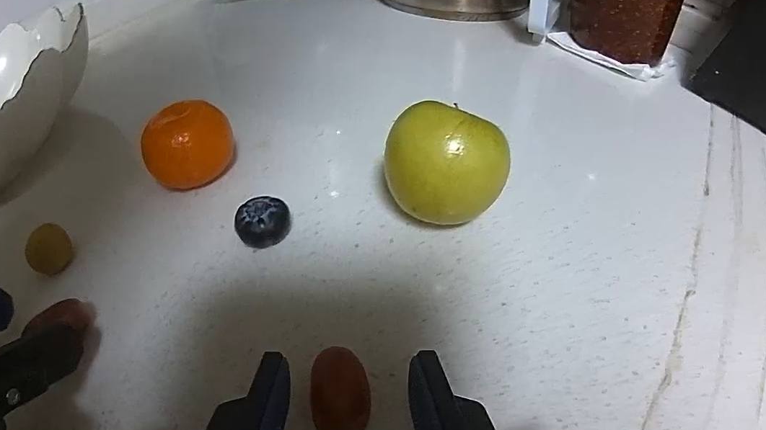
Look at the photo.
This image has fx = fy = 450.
Input: Facing the camera, which way do I nudge the green apple so it gets nearer the small amber fruit at x=47, y=247, my right or left?
Output: right
Input: A tool is carried from the small amber fruit at x=47, y=247 straight over to the green apple. Does it head right or left in the picture?
Output: right
Input: If every pixel's x were replaced by width minus x, which side would the blueberry land on, right or left?
Output: right
Input: Would a computed width ratio of the blueberry over the green apple below one be a mistake?
Output: no
Input: Suppose a fan blew on the blueberry from the side that faces the centre of the picture. Which way would it get pushed, left or right?
Output: left
Input: If a slot were cut just big enough for the small amber fruit at x=47, y=247 to pass through lying flat, could the green apple also pass through it?
Output: no
